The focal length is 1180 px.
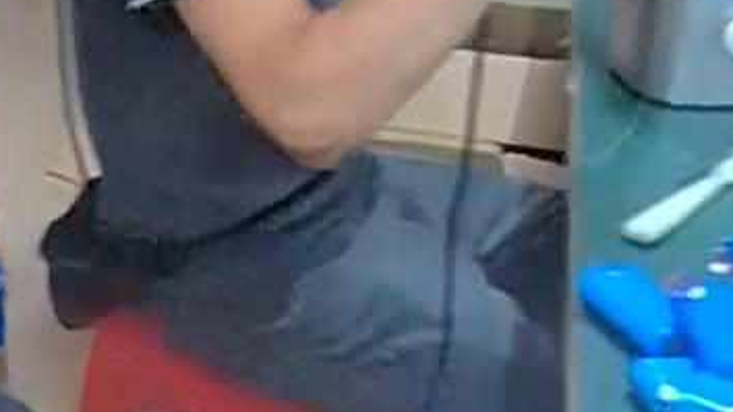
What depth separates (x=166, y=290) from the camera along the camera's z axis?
3.535ft

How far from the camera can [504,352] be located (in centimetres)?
101.0

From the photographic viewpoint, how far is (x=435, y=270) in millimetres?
1026

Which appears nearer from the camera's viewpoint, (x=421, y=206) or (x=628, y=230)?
(x=628, y=230)

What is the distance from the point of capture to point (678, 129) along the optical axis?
94.4 cm

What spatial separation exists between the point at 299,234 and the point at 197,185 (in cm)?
12.8

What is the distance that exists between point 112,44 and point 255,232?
21.9cm

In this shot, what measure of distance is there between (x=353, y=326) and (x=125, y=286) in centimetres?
21.5

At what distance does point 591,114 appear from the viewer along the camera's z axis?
0.988m

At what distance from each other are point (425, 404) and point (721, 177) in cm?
35.9

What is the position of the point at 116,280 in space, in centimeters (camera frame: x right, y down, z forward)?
(-23.1, 6.9, 107.6)

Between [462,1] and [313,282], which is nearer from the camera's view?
[462,1]

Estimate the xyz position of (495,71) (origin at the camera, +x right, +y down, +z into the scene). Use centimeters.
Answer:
(21.6, -22.8, 205.7)

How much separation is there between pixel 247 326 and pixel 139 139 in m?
0.207

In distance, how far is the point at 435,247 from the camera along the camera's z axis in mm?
1039

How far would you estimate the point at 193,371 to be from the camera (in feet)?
3.757

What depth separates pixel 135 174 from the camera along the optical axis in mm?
1164

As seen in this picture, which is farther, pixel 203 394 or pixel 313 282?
pixel 203 394

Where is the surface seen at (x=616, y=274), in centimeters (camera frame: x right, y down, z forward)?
(13.4, 3.7, 66.5)

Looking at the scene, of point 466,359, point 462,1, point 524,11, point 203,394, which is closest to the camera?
point 462,1

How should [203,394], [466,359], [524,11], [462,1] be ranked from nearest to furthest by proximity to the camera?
[462,1] < [466,359] < [203,394] < [524,11]

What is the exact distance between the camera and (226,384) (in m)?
1.142

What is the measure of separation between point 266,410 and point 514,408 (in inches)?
9.99
